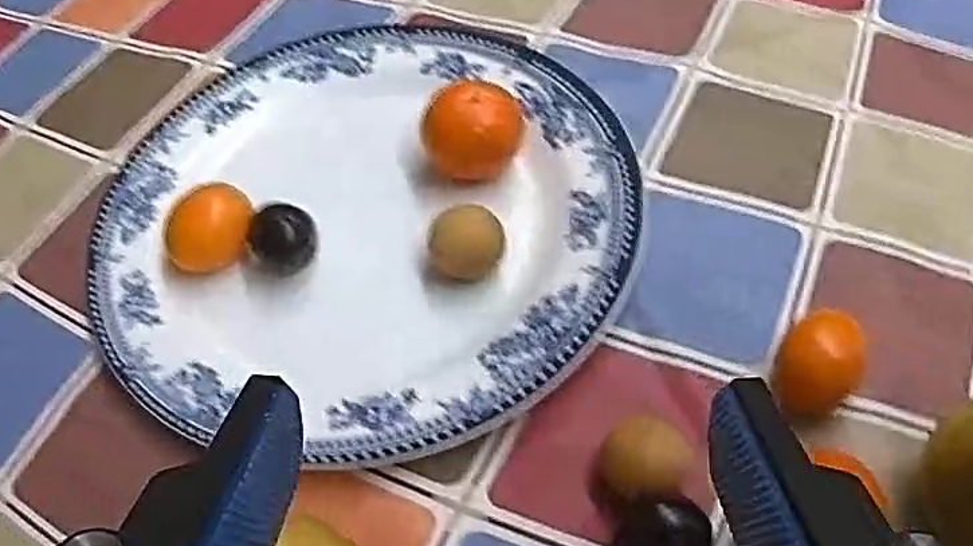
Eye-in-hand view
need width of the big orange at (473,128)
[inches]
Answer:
Around 1.5 inches across.
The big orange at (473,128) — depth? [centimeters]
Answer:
It's roughly 30.5 centimeters from the lens.
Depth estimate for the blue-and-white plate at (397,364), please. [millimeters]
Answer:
Depth: 266 millimeters.
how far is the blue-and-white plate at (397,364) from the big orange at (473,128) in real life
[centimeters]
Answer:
They're about 9.2 centimeters apart.
